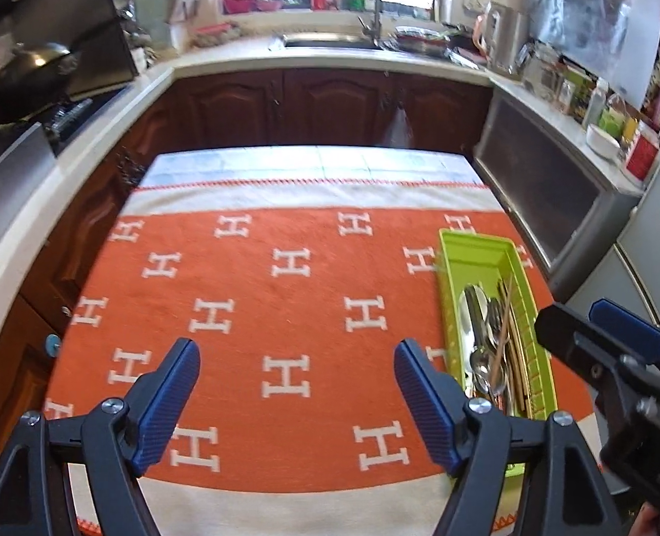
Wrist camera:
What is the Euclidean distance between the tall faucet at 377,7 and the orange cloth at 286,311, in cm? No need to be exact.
About 135 cm.
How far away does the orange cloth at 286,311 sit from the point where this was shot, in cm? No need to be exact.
Its depth is about 35 cm.
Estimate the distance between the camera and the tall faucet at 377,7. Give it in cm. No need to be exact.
It's 100 cm away.
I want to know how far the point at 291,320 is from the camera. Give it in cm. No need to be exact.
Roughly 35 cm.
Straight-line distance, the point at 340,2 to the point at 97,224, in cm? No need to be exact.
The distance is about 141 cm.
